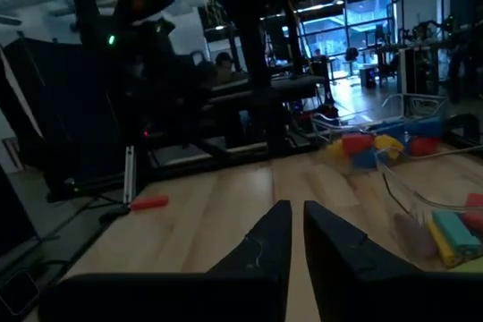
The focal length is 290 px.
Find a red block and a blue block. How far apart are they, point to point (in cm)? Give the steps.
Red block: at (356, 142), depth ≈ 59.1 cm
Blue block: at (362, 159), depth ≈ 59.5 cm
Difference in the image plane ≈ 3.7 cm
Depth difference = 59.5 - 59.1 = 0.4 cm
Straight-line distance = √(difference in the image plane² + depth difference²) = √(3.7² + 0.4²) = 3.7 cm
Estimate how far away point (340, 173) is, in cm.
59.7
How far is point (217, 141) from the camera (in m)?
1.174
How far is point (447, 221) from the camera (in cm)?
33.1
